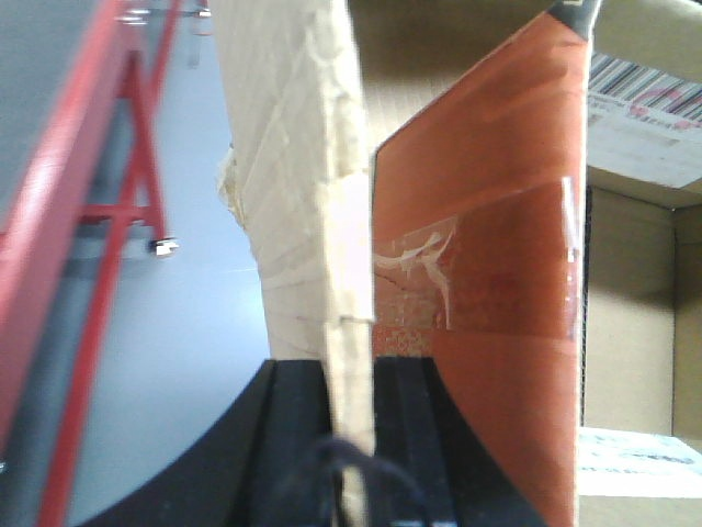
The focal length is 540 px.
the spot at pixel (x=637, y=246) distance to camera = 12.7 in
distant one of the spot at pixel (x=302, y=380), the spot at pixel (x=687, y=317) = the spot at pixel (x=687, y=317)
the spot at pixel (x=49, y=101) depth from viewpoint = 27.9 in
